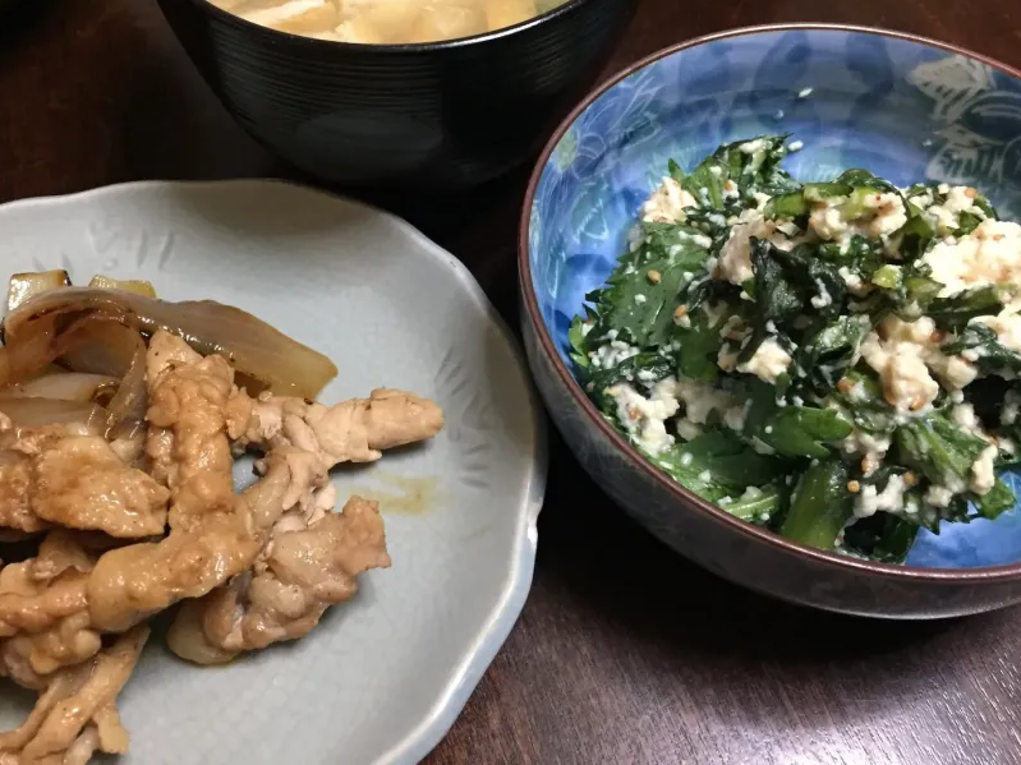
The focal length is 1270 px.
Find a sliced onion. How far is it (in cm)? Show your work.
Location: (189, 325)
Edge pixels: (21, 307), (335, 368)
Apparent span = √((335 − 21)² + (368 − 307)²) = 320 px
True span ≈ 7.2 cm
Depth = focal length × true span / apparent span = 1270 × 7.2 / 320 = 28.6 cm
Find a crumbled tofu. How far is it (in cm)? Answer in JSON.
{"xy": [988, 259], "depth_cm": 24.8}
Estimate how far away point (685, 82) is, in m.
0.302
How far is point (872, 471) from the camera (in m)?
0.241
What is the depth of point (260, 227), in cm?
31.3
